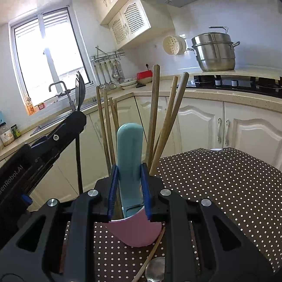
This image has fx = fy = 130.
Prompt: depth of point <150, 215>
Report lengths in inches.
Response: 2.8 in.

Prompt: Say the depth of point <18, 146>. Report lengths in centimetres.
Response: 69.7 cm.

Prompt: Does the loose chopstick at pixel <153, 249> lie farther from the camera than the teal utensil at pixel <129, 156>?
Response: Yes.

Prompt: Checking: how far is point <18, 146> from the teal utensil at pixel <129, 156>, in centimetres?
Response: 107.8 cm.

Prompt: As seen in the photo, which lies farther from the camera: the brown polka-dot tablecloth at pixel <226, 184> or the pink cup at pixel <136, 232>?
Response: The brown polka-dot tablecloth.

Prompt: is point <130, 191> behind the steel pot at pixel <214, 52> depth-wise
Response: No.

